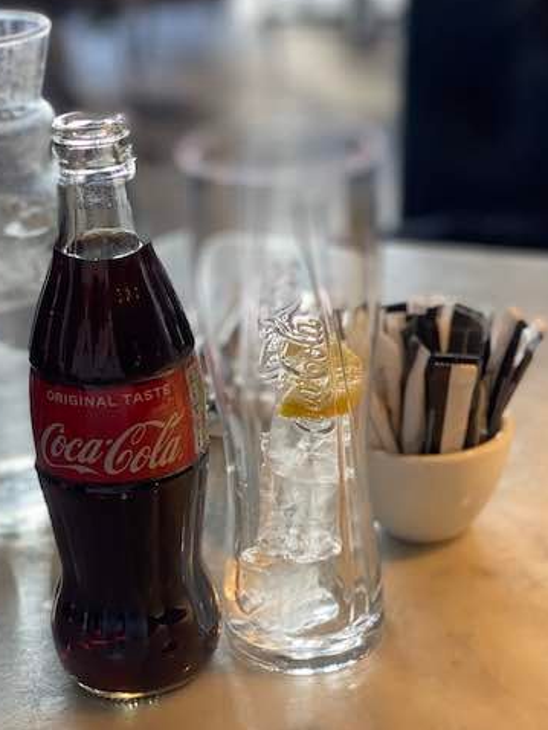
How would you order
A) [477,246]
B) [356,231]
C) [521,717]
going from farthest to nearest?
[356,231] → [477,246] → [521,717]

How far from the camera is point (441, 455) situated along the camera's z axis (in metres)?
0.66

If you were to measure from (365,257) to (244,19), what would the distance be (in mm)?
3765

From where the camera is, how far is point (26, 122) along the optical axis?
67cm

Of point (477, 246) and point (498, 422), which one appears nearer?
point (498, 422)

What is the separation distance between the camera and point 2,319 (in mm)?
700

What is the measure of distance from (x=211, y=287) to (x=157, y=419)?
0.53m

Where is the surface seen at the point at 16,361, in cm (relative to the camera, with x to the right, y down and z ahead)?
(-15, 0, 72)

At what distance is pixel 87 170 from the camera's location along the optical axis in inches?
20.3

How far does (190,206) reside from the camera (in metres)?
3.05

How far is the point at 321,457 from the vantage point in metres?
0.60

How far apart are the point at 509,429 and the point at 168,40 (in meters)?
4.07

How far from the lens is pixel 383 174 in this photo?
3226mm

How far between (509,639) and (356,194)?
8.43 feet

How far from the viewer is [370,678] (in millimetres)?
586

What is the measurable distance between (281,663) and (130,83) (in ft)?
11.7

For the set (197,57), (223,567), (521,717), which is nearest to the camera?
(521,717)

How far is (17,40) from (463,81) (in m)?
1.03

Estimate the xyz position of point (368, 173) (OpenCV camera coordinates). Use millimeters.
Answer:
(247, -499, 3245)

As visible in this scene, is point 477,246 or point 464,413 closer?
point 464,413

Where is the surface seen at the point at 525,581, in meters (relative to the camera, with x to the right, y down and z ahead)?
(0.13, 0.11, 0.66)

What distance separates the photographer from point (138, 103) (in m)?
3.81

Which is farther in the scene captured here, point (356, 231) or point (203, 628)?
point (356, 231)
